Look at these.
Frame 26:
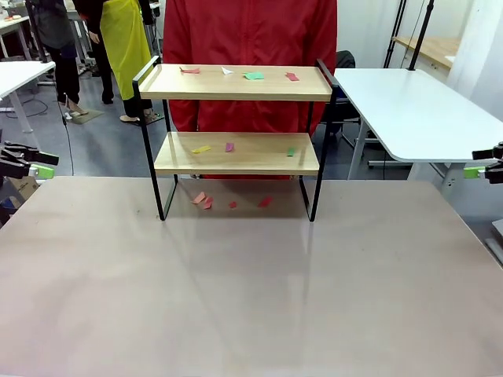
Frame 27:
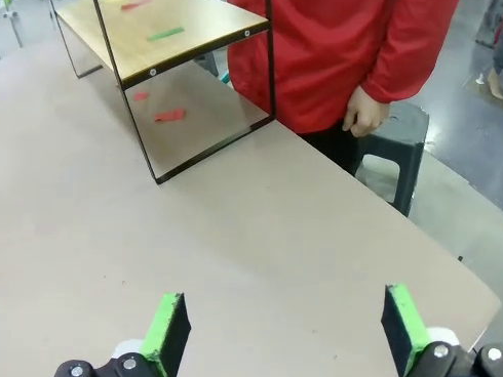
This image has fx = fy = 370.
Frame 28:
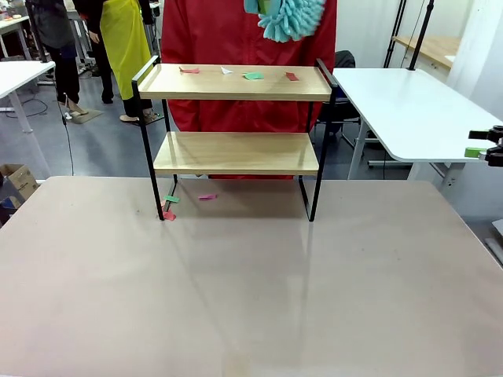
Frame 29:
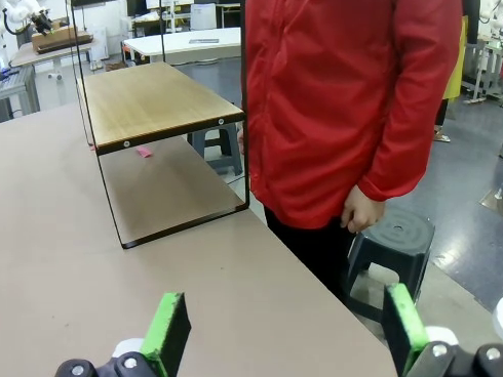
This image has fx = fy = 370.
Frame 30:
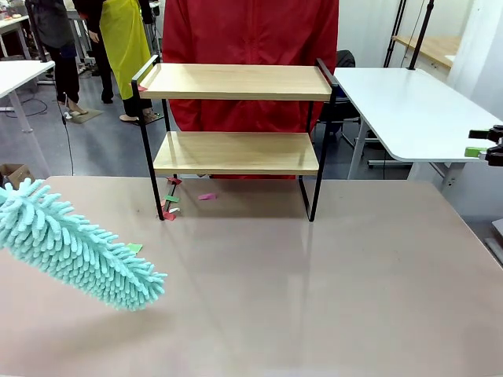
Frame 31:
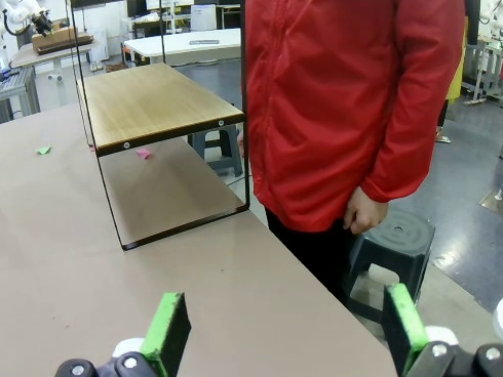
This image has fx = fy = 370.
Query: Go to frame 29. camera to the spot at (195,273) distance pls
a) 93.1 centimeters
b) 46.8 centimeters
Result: b) 46.8 centimeters
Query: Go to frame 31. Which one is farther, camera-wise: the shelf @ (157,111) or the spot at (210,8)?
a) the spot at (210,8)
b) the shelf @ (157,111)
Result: a) the spot at (210,8)
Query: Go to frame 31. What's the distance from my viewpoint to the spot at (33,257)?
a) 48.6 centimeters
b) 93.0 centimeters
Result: a) 48.6 centimeters
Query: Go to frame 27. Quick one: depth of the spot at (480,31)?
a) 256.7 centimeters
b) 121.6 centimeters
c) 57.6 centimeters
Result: a) 256.7 centimeters
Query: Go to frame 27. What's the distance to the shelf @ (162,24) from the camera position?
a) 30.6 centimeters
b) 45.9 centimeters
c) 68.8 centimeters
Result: b) 45.9 centimeters
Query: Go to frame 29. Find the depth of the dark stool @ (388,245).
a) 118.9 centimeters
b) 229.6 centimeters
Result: a) 118.9 centimeters
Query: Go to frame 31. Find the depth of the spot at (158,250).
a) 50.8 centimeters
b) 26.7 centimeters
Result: a) 50.8 centimeters
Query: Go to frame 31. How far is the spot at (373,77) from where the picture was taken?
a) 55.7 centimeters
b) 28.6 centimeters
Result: a) 55.7 centimeters
